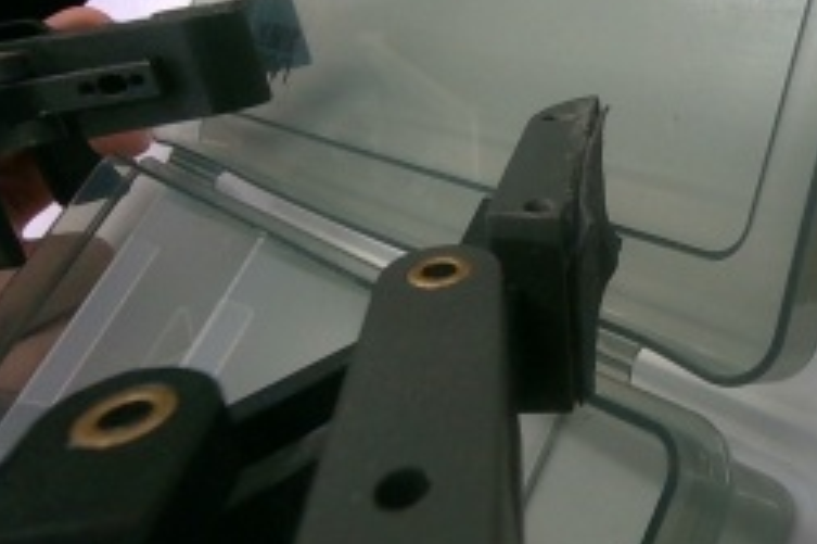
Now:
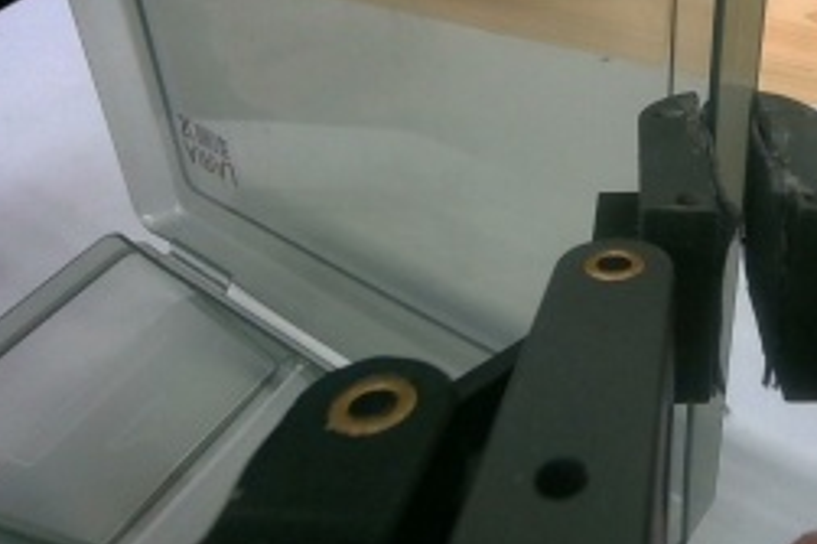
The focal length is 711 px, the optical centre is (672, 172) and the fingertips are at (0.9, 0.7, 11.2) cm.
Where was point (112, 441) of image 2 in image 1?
[149, 352]
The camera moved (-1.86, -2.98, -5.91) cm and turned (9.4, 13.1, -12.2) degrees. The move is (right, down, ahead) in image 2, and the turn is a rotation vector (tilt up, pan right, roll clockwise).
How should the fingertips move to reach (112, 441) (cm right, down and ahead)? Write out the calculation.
Match in image 1: (149, 352)
Lens distortion: small
Without the rotation = (149, 352) rotated by (-9.4, -13.1, 12.2) degrees = (-251, 371)
Shift in x = -251 - 112 = -363 px
Pixels from centre = -251 - 672 = -923 px
Depth = (focal length × move right - pixels from centre × move ahead) / shift = (711 × (-1.86) - (-923) × (-5.91)) / (-363) = (-1322.46 - 5454.93) / (-363) = -6777.39 / (-363) = 18.7 cm
Right of the camera ≈ -14.9 cm
Down from the camera ≈ 7.2 cm
From the fingertips = (right, down, depth) - fingertips = (-14.9, 7.2, 18.7) - (0.9, 0.7, 11.2) = (-15.8, 6.5, 7.5) cm
Is that point where the fingertips would close? no
